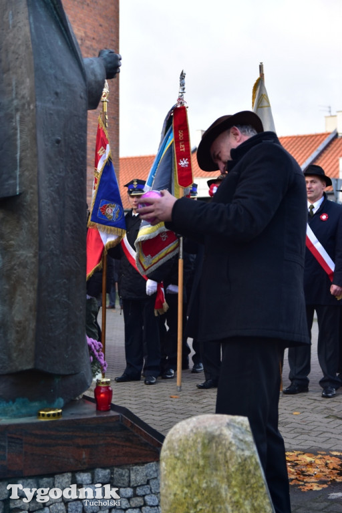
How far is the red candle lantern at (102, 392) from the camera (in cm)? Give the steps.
Edges: (103, 378), (103, 411)
Actual span ~ 16.0 cm
Span in pixels = 411 - 378 = 33 px
Focal length ~ 750 px
Distance from the camera = focal length * actual span / span in pixels = 750 * 16.0 / 33 = 363.6 cm
